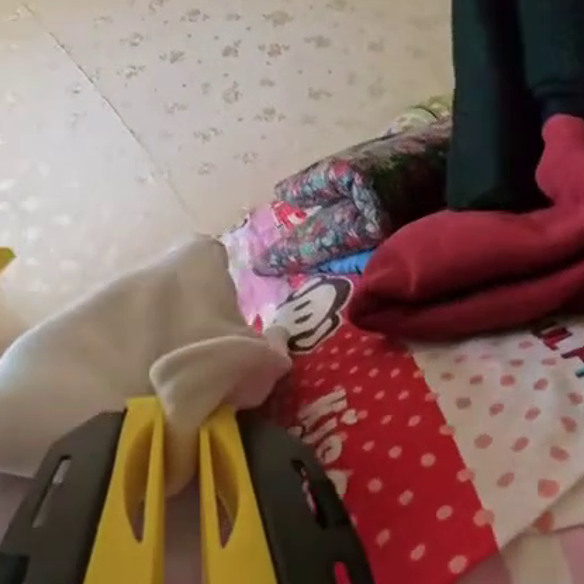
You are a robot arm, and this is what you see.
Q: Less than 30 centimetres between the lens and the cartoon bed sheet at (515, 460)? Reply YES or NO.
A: YES
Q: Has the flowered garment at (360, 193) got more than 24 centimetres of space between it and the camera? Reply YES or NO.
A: YES
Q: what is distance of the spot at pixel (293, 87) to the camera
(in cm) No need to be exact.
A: The range from the camera to the spot at pixel (293, 87) is 148 centimetres.
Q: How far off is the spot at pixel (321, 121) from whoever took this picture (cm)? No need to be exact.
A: The estimated depth of the spot at pixel (321, 121) from the camera is 152 centimetres.
